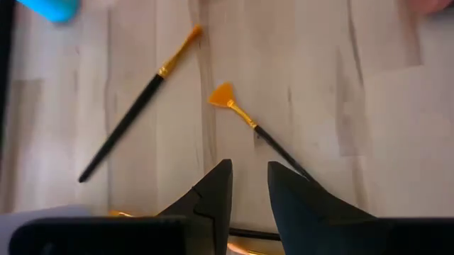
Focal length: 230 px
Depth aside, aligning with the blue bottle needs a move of 0.190 m to the left and 0.092 m up.
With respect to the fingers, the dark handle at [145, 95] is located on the left.
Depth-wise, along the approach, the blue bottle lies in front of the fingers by 0.169 m.
